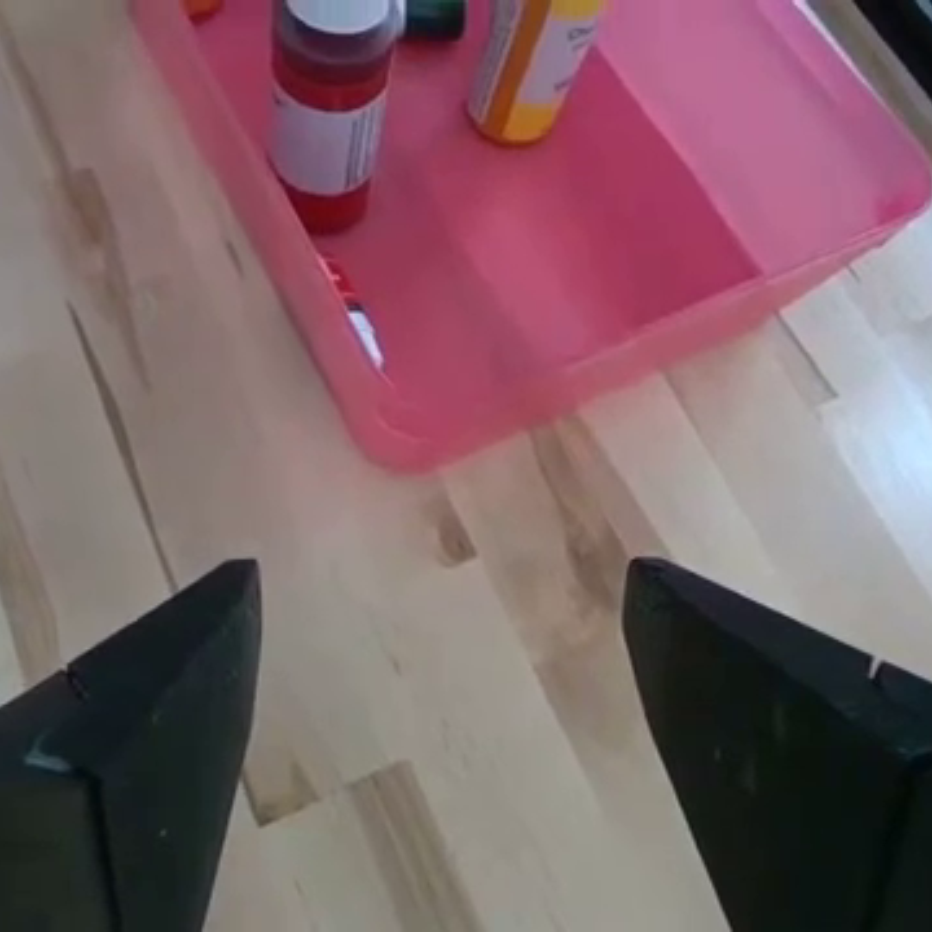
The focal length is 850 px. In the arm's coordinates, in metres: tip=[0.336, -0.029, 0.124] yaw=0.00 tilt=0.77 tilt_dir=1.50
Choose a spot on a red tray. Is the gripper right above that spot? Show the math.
Red tray: at (695, 247)
Spot straight below the gripper: (386, 724)
Offset right in the picture ≈ 0.113 m
Offset up in the picture ≈ 0.169 m
Picture right, in the arm's axes = (cos(yaw), sin(yaw)) = (cos(0.00), sin(0.00)) = (1.000, 0.000)
Picture up, in the arm's axes = (-sin(yaw), cos(yaw)) = (0.000, 1.000)
Move = offset right × picture right + offset up × picture up = 0.113 × (1.000, 0.000) + 0.169 × (0.000, 1.000) = (0.113, 0.169) m
New position = tip + move = (0.336, -0.029) + (0.113, 0.169) = (0.449, 0.140) m
Length of the move = √(0.113² + 0.169²) = 0.203 m
Lined up (within 0.02 m)? 0.203 ≥ 0.02, so no
